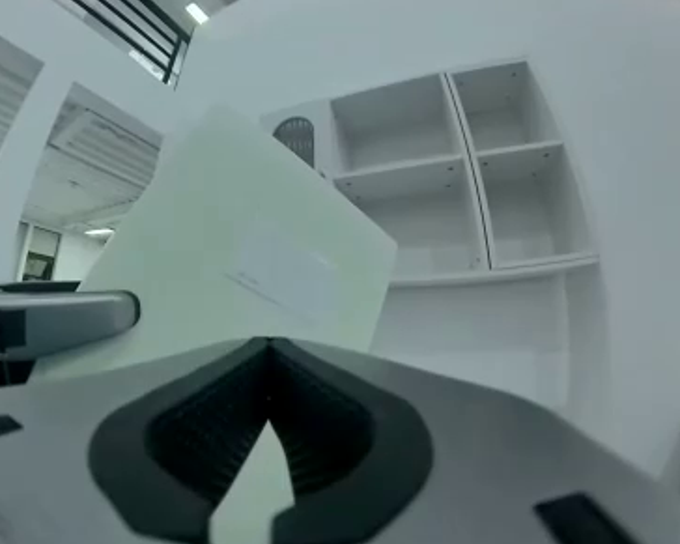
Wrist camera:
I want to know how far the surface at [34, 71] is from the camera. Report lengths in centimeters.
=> 74.7 cm
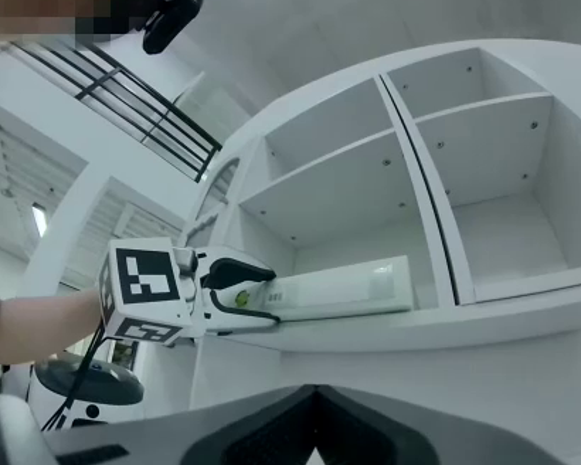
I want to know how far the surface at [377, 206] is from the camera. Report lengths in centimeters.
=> 48.0 cm
